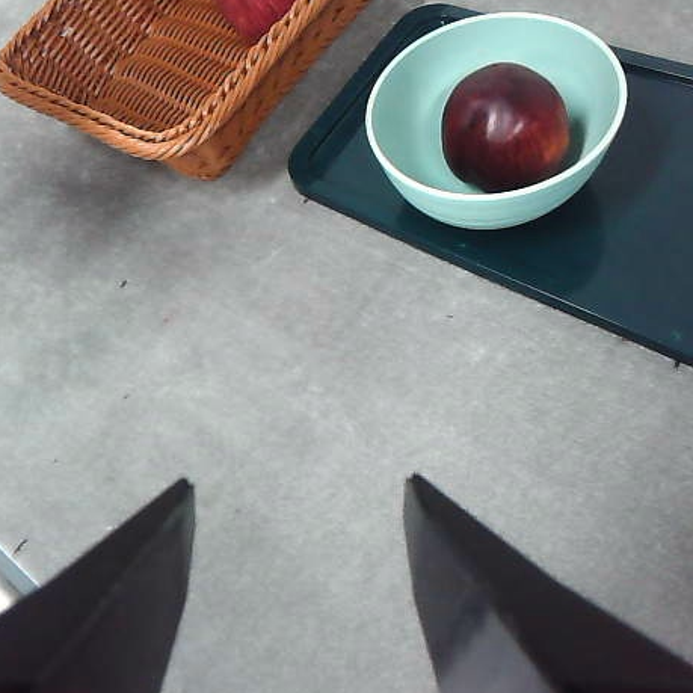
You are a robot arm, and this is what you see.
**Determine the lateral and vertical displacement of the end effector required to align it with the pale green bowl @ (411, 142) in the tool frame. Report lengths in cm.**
It's 6.2 cm right and 3.7 cm up in the gripper's frame.

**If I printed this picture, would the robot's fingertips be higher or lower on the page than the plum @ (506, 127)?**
The robot's fingertips are lower in the picture.

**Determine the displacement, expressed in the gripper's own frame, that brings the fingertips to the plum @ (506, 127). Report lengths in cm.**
Using the gripper's own axes, the move from the fingertips to the plum @ (506, 127) is 9.8 cm right, 4.8 cm up and 22.9 cm forward.

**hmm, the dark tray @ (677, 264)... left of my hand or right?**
Easy: right.

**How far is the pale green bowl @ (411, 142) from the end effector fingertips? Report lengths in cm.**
28.5 cm from the fingertips.

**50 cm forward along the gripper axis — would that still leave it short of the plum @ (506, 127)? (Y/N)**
N

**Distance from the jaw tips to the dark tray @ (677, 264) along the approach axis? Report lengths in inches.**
About 8.2 in.

